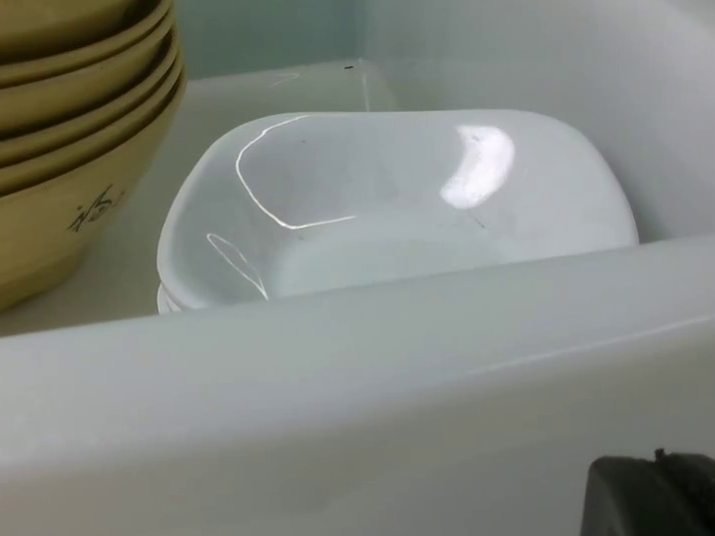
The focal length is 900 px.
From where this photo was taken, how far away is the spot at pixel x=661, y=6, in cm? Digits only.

25.5

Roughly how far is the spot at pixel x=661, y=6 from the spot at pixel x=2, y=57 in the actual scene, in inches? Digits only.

7.7

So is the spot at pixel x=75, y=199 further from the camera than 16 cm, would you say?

Yes

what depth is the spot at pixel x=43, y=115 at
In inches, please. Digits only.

11.6

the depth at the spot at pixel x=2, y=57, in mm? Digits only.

280

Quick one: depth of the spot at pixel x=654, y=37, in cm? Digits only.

25.6

